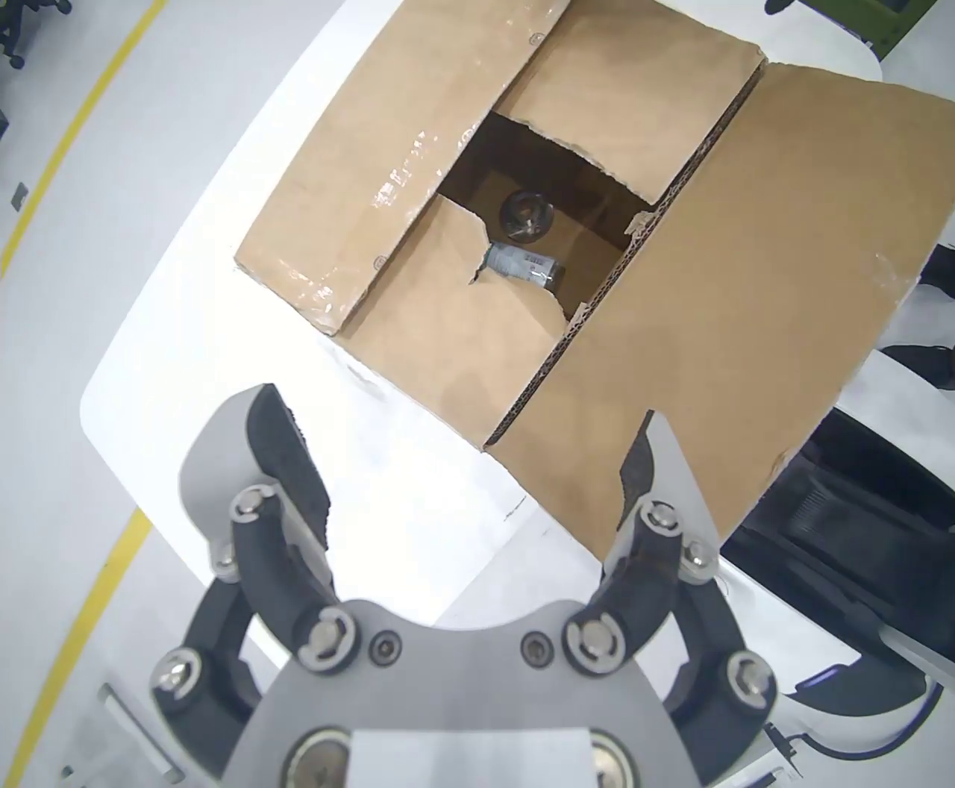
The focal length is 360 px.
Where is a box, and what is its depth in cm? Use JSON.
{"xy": [747, 214], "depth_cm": 17.5}
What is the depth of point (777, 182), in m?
0.170
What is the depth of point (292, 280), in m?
0.243
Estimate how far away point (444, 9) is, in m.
0.227
